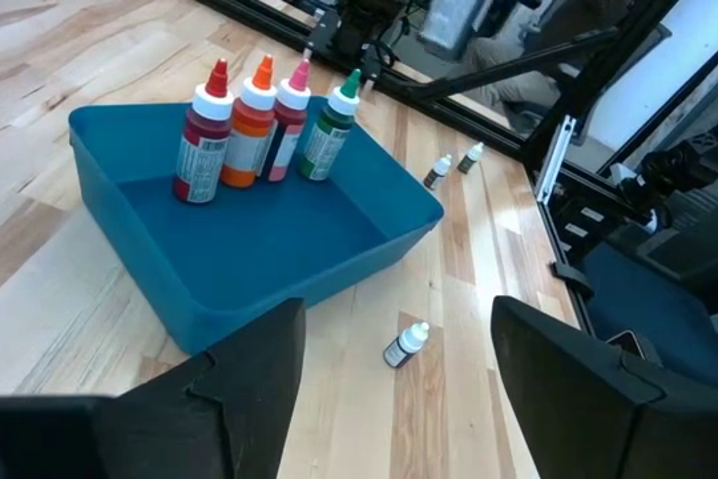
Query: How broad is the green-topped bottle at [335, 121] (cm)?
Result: It's about 3.1 cm across.
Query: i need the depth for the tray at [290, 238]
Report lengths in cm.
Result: 38.8 cm, roughly.
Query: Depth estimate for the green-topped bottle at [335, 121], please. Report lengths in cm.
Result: It's 41.2 cm away.
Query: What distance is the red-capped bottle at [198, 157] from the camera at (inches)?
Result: 12.9 in from the camera.
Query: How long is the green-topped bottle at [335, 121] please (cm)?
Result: 11.8 cm, roughly.
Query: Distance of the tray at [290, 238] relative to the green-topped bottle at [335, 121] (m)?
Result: I get 0.121 m.
